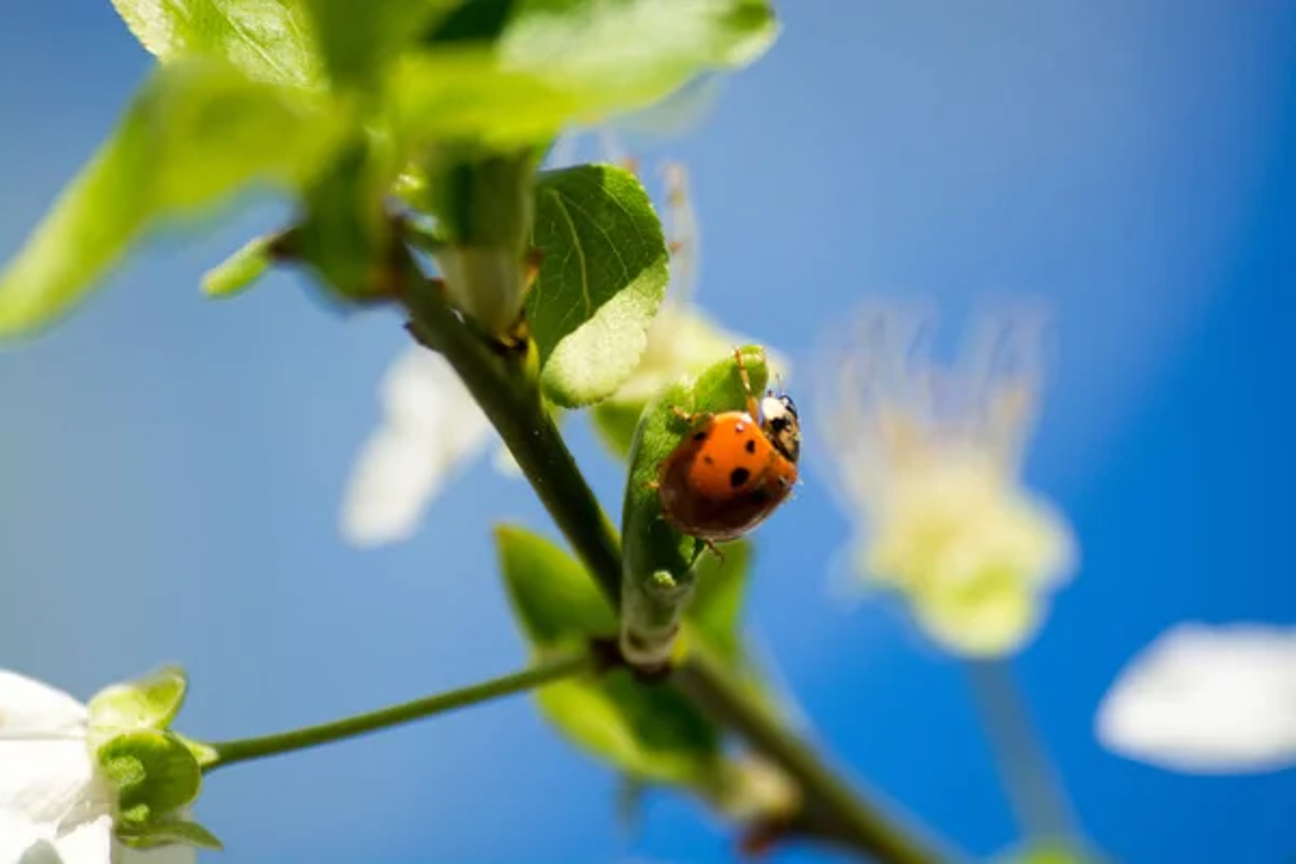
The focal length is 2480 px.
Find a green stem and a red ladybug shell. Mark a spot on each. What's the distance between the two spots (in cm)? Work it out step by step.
Green stem: pixel (398, 713), depth ≈ 8.7 cm
Red ladybug shell: pixel (724, 478), depth ≈ 8.9 cm
Difference in the image plane ≈ 1.4 cm
Depth difference = 8.9 − 8.7 = 0.2 cm
Straight-line distance = √(difference in the image plane² + depth difference²) = √(1.4² + 0.2²) = 1.4 cm
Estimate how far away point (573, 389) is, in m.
0.081
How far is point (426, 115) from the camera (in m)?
0.069
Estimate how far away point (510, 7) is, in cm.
7.4
